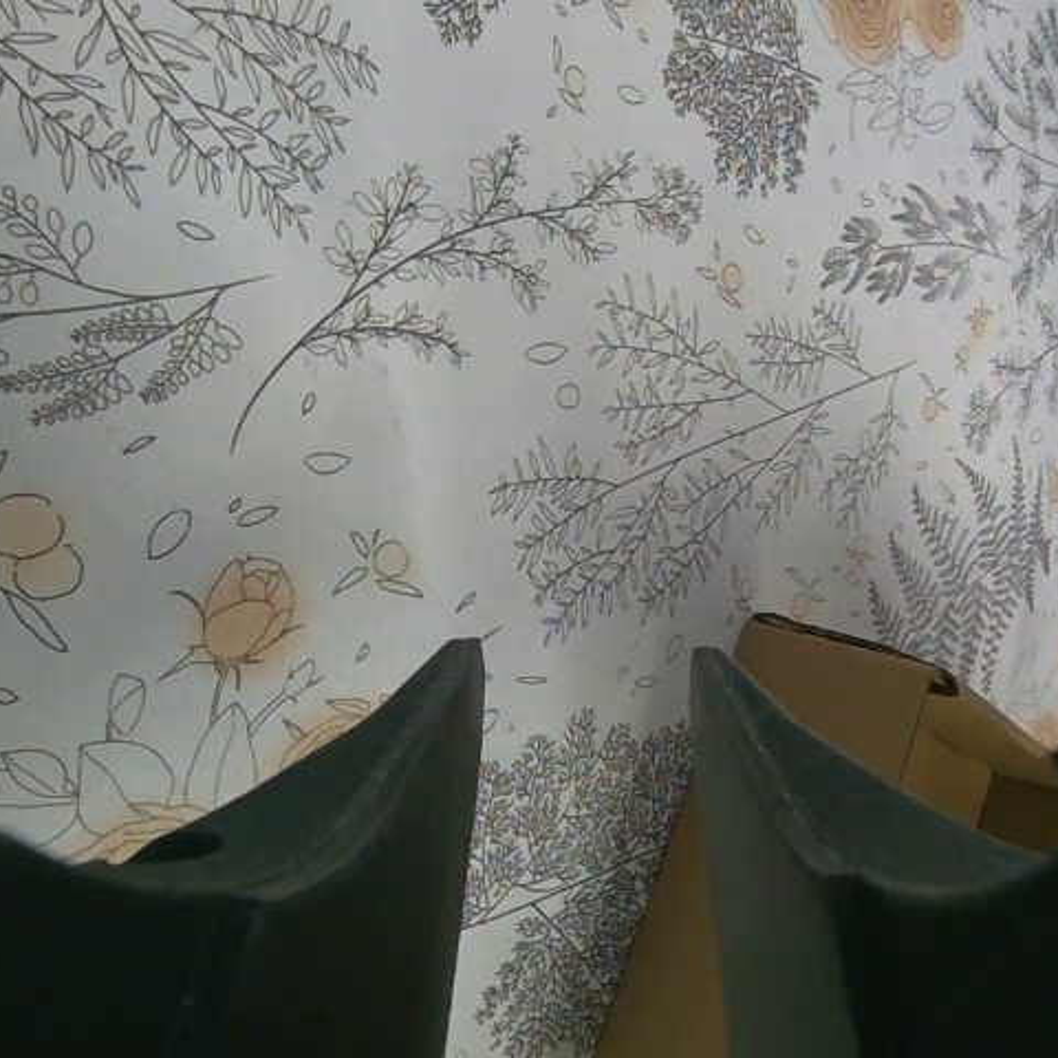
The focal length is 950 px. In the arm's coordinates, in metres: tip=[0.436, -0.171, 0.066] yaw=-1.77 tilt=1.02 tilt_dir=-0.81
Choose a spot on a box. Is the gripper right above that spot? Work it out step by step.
Box: pixel (876, 699)
Spot straight below the gripper: (403, 612)
Offset right in the image ≈ 0.099 m
Offset up in the image ≈ -0.027 m
Image right, in the arm's axes = (cos(yaw), sin(yaw)) = (cos(-1.77), sin(-1.77)) = (-0.198, -0.980)
Image up, in the arm's axes = (-sin(yaw), cos(yaw)) = (0.980, -0.198)
Move = offset right · image right + offset up · image up = 0.099 · (-0.198, -0.980) + (-0.027) · (0.980, -0.198) = (-0.046, -0.092) m
Goal = tip + move = (0.436, -0.171) + (-0.046, -0.092) = (0.390, -0.263) m
Length of the move = √((-0.046)² + (-0.092)²) = 0.103 m
Lined up (within 0.02 m)? 0.103 ≥ 0.02, so no
